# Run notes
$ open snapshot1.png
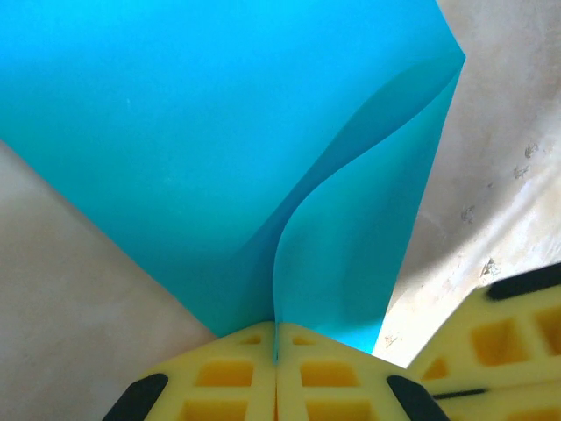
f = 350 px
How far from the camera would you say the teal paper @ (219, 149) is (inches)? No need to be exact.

3

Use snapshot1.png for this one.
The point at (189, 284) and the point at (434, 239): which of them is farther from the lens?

point at (434, 239)

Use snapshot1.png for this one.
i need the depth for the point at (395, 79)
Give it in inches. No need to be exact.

4

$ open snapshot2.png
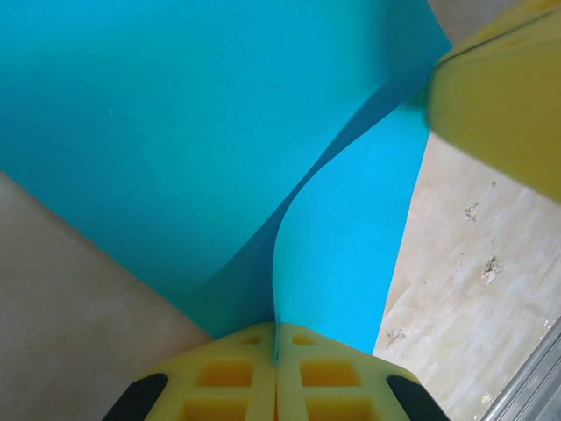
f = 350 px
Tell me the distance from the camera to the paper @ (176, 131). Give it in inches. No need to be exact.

3

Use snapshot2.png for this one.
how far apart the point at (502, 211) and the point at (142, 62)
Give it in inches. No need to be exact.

6

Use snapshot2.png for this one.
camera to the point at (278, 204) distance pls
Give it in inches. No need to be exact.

3

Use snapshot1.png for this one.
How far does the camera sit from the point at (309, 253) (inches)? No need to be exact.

4

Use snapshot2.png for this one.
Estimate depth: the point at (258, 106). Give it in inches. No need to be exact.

3

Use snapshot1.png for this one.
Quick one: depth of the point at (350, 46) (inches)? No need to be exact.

3

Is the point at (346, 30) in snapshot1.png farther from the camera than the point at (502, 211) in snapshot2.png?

No.

